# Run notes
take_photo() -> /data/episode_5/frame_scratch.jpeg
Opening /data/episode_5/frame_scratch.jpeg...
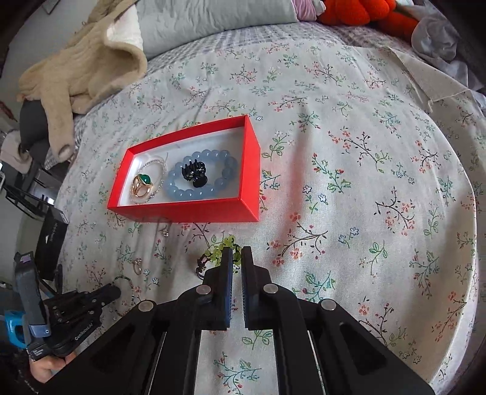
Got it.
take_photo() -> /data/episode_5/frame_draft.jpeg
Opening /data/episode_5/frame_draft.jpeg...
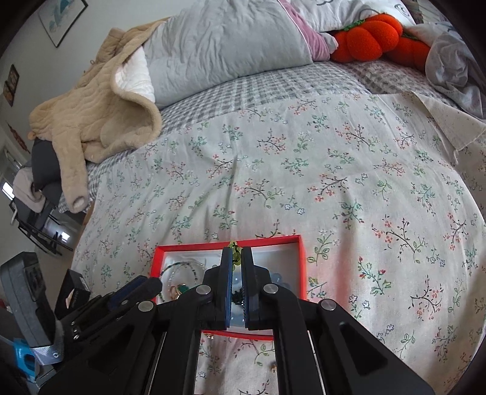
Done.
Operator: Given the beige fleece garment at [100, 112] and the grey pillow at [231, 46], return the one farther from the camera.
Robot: the beige fleece garment
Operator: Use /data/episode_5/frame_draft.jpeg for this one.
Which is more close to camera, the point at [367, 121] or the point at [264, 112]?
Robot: the point at [367, 121]
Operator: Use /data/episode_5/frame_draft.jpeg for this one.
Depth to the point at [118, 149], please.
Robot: about 0.549 m
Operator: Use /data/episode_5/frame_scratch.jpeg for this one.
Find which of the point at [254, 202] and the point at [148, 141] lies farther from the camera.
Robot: the point at [148, 141]
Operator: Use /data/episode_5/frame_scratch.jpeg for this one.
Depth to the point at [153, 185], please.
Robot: about 0.210 m
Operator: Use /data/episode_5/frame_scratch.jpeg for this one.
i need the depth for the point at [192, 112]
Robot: about 0.303 m
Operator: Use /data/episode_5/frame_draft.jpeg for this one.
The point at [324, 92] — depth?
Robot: about 0.316 m
